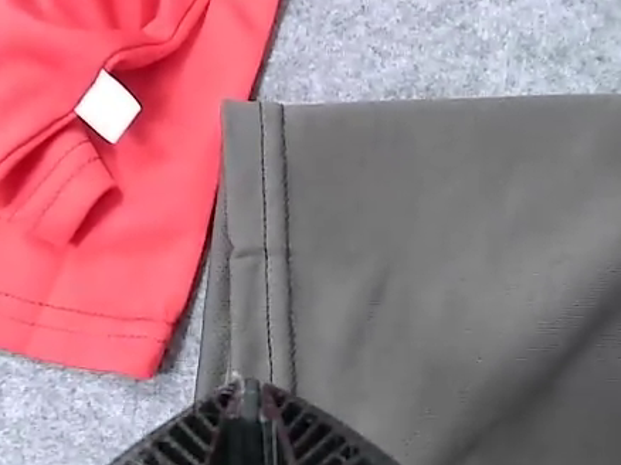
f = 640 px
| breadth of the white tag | 1.6 cm. |
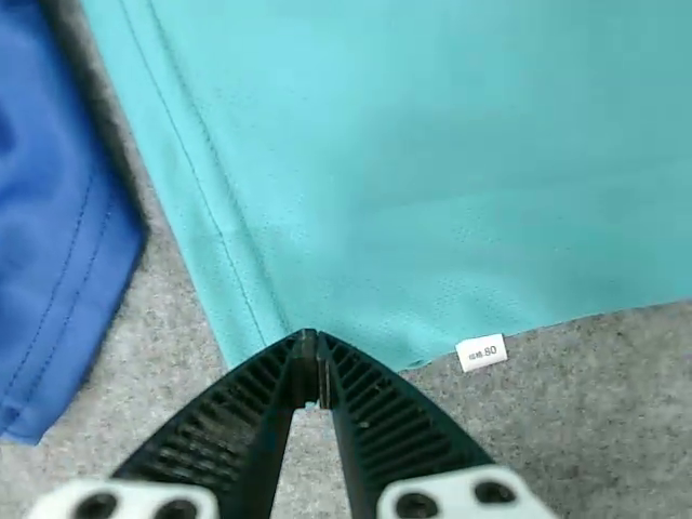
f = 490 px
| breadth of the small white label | 1.5 cm. |
